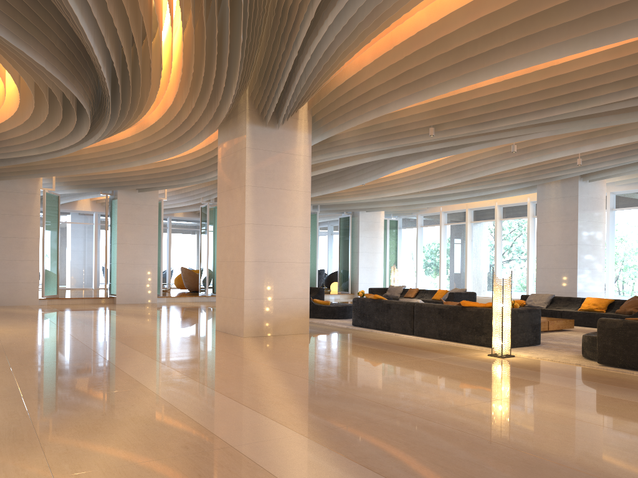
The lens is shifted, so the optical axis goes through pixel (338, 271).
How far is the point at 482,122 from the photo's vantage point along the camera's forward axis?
29.7ft

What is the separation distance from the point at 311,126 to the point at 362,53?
2.71 m

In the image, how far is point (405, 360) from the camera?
6.97 m

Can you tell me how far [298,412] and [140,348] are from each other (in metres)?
4.17

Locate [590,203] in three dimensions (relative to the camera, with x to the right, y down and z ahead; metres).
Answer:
(6.60, -1.76, 14.45)

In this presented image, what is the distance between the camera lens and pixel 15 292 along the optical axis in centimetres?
1581

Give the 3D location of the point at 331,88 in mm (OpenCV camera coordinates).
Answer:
(-99, -2849, 8602)

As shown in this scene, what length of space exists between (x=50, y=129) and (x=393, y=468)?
33.0 feet

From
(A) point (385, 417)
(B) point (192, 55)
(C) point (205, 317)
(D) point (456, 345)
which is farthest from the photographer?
(C) point (205, 317)

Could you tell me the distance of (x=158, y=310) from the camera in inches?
574

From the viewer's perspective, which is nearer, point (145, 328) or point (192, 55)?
point (192, 55)

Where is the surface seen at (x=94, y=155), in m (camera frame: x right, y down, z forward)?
(-5.83, -2.75, 13.21)

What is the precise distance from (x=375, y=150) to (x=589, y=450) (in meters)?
8.32

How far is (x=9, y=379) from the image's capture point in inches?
214

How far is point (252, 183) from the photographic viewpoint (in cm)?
914

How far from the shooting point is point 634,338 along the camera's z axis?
6.28m

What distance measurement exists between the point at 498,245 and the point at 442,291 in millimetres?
4789

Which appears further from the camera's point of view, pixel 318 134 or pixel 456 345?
pixel 318 134

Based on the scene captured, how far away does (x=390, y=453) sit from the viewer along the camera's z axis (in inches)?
133

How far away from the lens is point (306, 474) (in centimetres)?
302

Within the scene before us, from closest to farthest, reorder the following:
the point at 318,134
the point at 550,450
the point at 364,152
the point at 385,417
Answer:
1. the point at 550,450
2. the point at 385,417
3. the point at 318,134
4. the point at 364,152

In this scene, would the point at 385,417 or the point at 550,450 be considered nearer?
the point at 550,450

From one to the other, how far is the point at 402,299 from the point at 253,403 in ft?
19.2
